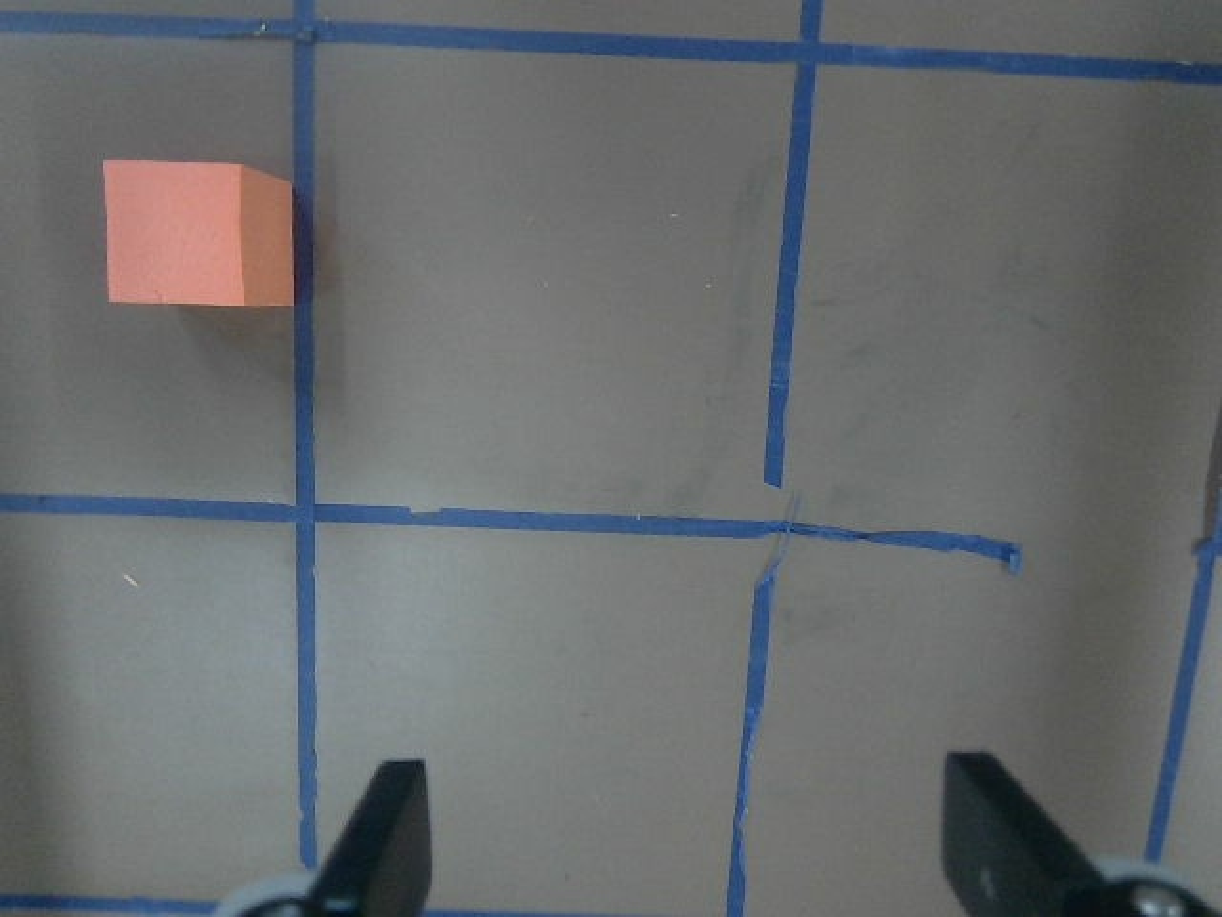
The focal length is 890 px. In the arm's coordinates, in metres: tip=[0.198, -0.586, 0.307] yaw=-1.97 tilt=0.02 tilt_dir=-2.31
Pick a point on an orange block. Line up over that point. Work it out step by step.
Orange block: pixel (197, 230)
Where the gripper would land: (633, 507)
Gap right in the image ≈ -0.188 m
Gap up in the image ≈ 0.137 m
Image right, in the arm's axes = (cos(yaw), sin(yaw)) = (cos(-1.97), sin(-1.97)) = (-0.389, -0.921)
Image up, in the arm's axes = (-sin(yaw), cos(yaw)) = (0.921, -0.389)
Move = gap right · image right + gap up · image up = -0.188 · (-0.389, -0.921) + 0.137 · (0.921, -0.389) = (0.199, 0.120) m
New position = tip + move = (0.198, -0.586) + (0.199, 0.120) = (0.397, -0.466) m
Length of the move = √(0.199² + 0.120²) = 0.232 m
Already lined up (within 0.02 m)? 0.232 ≥ 0.02, so no
